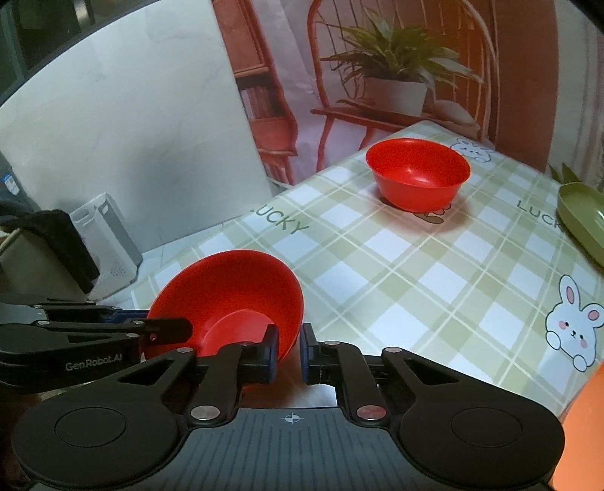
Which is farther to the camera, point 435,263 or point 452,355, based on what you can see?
point 435,263

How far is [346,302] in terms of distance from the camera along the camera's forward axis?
9.19 inches

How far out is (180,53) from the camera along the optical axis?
71.1cm

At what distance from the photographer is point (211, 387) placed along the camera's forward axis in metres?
0.067

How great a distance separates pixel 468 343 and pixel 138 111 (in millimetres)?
1121

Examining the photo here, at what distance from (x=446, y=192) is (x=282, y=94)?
0.613 metres

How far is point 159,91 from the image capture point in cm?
78.7

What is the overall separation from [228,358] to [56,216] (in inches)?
20.83

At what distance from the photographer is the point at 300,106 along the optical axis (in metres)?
0.684

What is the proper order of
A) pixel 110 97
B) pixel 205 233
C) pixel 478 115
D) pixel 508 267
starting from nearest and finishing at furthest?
pixel 508 267, pixel 478 115, pixel 110 97, pixel 205 233

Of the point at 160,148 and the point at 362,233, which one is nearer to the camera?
the point at 362,233

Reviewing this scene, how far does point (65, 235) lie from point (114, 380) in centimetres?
51.8

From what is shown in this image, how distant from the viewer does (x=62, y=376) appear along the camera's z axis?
0.081 m

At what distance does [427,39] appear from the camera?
33.3 centimetres

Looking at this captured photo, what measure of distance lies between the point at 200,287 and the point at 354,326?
123mm

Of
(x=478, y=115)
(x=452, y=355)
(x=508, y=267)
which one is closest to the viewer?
(x=452, y=355)

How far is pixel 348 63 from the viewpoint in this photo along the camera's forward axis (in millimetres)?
493

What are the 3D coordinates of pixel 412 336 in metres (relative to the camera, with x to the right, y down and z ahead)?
(0.095, 0.056, 0.198)

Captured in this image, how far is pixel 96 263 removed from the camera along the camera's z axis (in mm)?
499

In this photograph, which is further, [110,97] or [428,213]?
[110,97]

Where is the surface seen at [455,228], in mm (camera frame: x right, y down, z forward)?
(176, -38, 261)

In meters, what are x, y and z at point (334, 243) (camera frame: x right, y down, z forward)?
(0.046, -0.020, 0.282)

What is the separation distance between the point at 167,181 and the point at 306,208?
0.923 m
